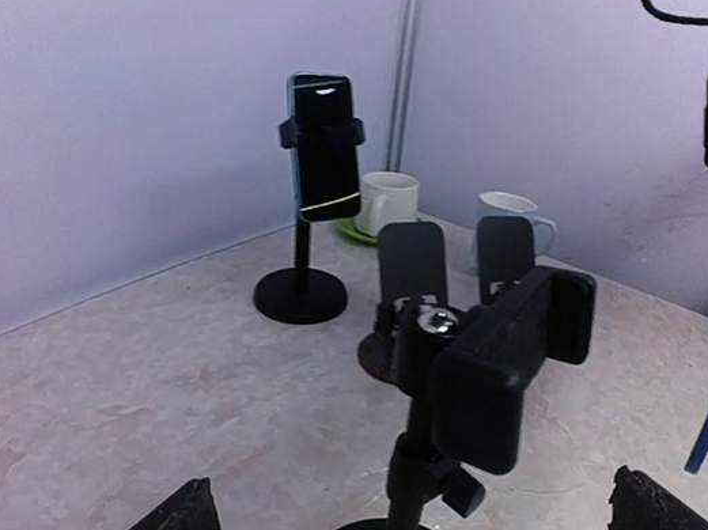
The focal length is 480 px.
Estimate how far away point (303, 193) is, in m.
0.441
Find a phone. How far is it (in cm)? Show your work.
Pixel: (321, 99)
Edge pixels: (318, 75), (329, 220)
Apparent size = √((329 − 318)² + (220 − 75)²) = 145 px
Physical size ≈ 14.3 cm
Distance from the camera = focal length × physical size ÷ apparent size = 480 × 14.3 ÷ 145 = 47.3 cm
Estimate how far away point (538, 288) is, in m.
0.158
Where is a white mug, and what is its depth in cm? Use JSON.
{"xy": [390, 193], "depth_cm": 71.4}
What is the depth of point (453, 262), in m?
0.722
